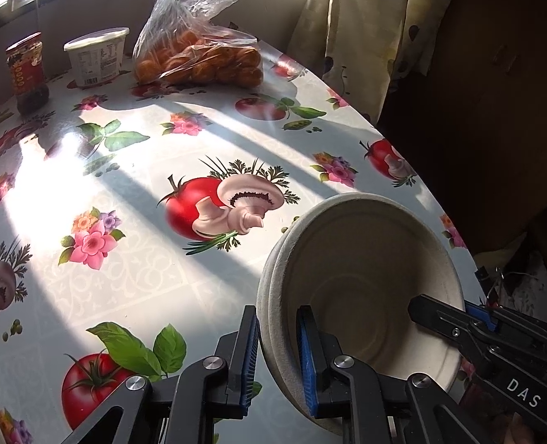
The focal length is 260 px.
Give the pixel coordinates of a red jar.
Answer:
(26, 71)

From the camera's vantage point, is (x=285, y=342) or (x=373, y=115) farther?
(x=373, y=115)

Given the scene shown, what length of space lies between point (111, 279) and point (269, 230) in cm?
12.5

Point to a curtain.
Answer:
(359, 25)

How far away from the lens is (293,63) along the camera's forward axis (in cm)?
39.2

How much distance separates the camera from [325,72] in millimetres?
478

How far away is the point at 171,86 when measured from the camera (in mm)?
325

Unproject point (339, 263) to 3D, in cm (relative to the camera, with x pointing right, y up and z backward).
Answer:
(4.0, -2.5, -15.1)

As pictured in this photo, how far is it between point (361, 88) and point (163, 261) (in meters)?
0.526

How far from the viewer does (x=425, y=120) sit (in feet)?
2.535

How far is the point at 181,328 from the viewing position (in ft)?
0.458

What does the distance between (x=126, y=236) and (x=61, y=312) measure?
7.6 centimetres

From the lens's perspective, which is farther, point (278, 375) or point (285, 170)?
point (285, 170)

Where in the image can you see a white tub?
[96,60]

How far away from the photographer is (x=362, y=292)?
15.6 centimetres

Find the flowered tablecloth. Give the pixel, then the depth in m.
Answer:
[111,286], 0.142 m

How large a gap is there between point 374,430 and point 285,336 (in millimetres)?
52

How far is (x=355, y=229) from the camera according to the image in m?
0.147

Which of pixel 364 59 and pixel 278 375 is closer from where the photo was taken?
pixel 278 375

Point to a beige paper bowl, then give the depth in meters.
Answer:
(359, 286), 0.156 meters

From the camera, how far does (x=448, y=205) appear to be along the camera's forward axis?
797 millimetres

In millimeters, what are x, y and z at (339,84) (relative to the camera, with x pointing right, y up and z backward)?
(140, 305, -485)
